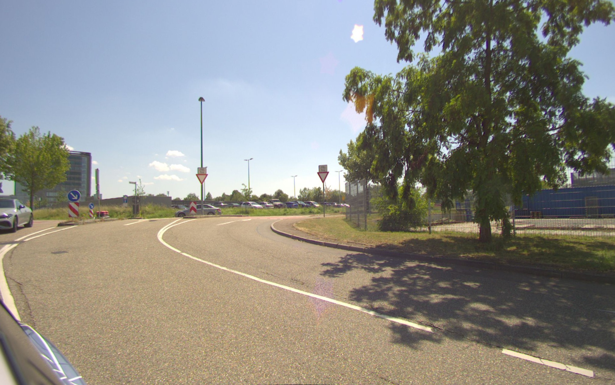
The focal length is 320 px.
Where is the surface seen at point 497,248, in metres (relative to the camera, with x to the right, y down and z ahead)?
(4.53, 1.29, 7.44)

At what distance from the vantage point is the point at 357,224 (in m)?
15.0

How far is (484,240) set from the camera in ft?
27.5

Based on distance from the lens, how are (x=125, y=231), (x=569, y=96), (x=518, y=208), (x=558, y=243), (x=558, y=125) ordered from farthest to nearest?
1. (x=518, y=208)
2. (x=125, y=231)
3. (x=558, y=243)
4. (x=558, y=125)
5. (x=569, y=96)

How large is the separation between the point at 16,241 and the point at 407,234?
533 inches

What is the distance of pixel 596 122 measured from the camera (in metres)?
6.15

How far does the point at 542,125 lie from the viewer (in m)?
7.94

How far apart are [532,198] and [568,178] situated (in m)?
3.01

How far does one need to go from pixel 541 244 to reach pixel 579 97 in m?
3.47

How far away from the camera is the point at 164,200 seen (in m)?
48.3

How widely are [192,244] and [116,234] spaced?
4.76 meters

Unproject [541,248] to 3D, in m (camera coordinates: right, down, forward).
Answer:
(5.51, 1.28, 7.36)

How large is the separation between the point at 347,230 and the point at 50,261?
31.0 feet

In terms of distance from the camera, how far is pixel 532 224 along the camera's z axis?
9328 millimetres

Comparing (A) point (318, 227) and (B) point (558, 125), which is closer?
(B) point (558, 125)

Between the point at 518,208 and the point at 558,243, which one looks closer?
the point at 558,243

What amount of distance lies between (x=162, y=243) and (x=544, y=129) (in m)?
10.5

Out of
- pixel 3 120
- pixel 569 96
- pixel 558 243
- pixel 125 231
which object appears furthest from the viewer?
pixel 3 120

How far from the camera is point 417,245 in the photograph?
834cm

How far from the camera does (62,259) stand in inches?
307

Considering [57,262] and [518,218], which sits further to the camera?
[518,218]

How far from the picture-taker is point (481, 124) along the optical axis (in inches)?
336

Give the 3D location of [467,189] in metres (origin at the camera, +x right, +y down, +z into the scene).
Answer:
(3.77, -0.04, 7.33)
